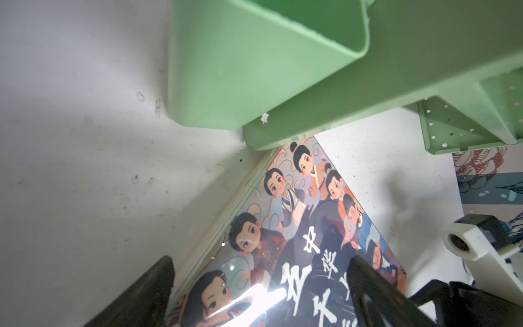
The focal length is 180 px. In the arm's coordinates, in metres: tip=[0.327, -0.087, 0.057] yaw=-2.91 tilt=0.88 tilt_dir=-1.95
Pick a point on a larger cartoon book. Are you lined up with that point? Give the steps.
Larger cartoon book: pixel (265, 275)
Spot straight below the gripper: (236, 255)
Offset right in the picture: about 0.021 m
Offset up in the picture: about -0.014 m
Picture right, in the arm's axes = (cos(yaw), sin(yaw)) = (cos(-2.91), sin(-2.91)) = (-0.973, -0.230)
Picture up, in the arm's axes = (-sin(yaw), cos(yaw)) = (0.230, -0.973)
Move = offset right * picture right + offset up * picture up = 0.021 * (-0.973, -0.230) + (-0.014) * (0.230, -0.973) = (-0.024, 0.009) m
Target = tip + move = (0.327, -0.087) + (-0.024, 0.009) = (0.303, -0.078) m
Distance to move = sqrt((-0.024)^2 + 0.009^2) = 0.026 m
Lined up (within 0.02 m)? 0.026 >= 0.02, so no
